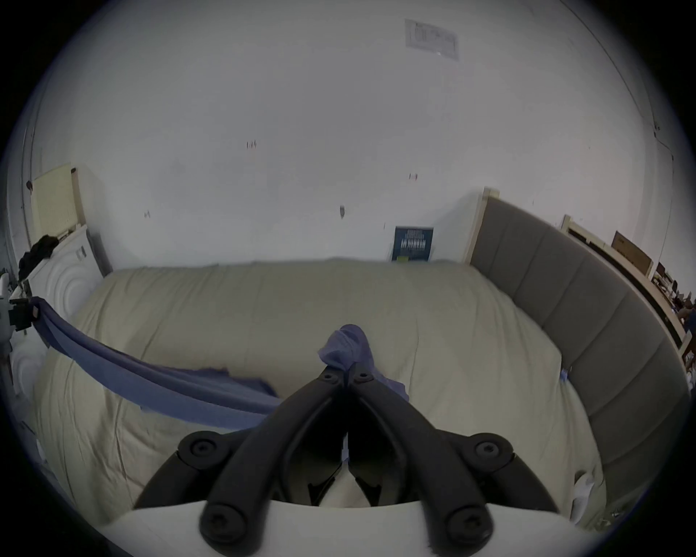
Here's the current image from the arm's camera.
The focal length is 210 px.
<question>Is it the case that the spot at pixel (365, 273) lies farther from the camera than the spot at pixel (374, 316)? True or false?</question>
<answer>True</answer>
<question>Measured from the camera, is the spot at pixel (265, 351) farther than the spot at pixel (185, 247)? True or false?</question>
<answer>False</answer>
<question>Estimate depth: the spot at pixel (367, 328). Answer in millimetres.</question>
<answer>Approximately 499mm</answer>
<question>What is the distance between the camera and the spot at pixel (474, 254)? Answer in millimetres.</question>
<answer>Approximately 780mm</answer>
